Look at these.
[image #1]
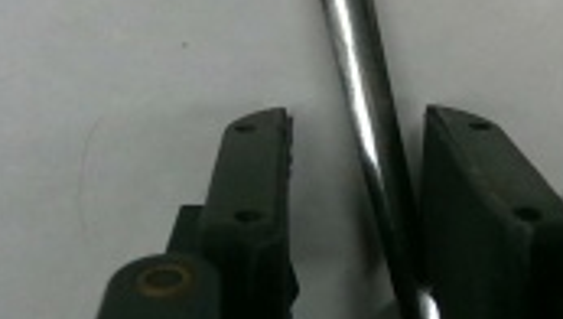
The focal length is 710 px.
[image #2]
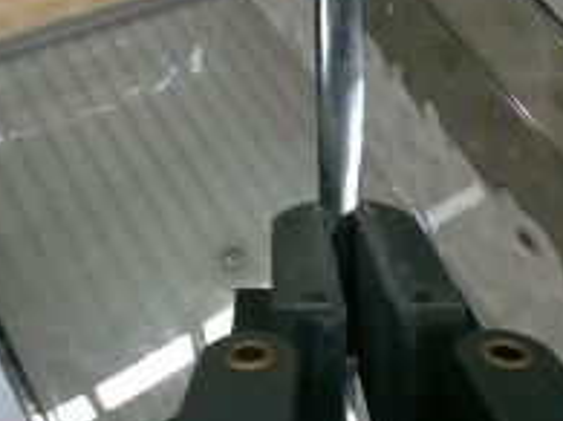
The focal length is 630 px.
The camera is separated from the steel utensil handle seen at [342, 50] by 9cm.
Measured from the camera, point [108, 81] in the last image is 25cm away.
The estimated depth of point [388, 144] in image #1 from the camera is 11cm.
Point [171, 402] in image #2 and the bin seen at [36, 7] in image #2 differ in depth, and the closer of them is point [171, 402] in image #2.
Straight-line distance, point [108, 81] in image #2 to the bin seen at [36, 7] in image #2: 4cm.
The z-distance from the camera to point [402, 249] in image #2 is 9cm.
